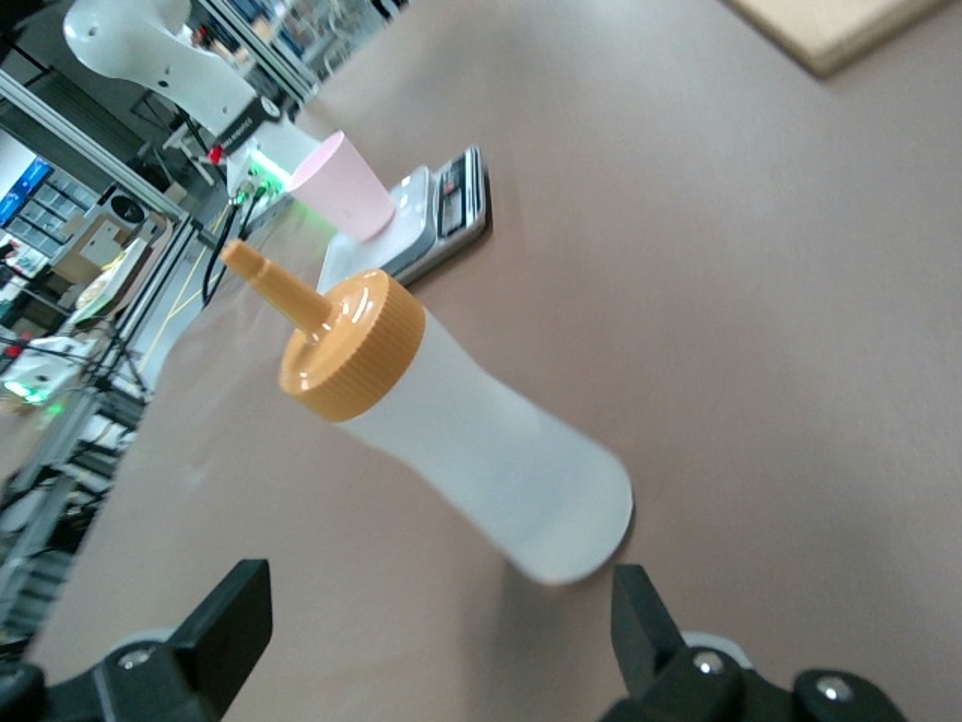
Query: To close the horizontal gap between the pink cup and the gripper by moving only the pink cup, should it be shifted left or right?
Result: Right
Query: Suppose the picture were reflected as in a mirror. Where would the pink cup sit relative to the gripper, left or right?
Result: Right
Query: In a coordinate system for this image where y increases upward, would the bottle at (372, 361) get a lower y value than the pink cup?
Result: Yes
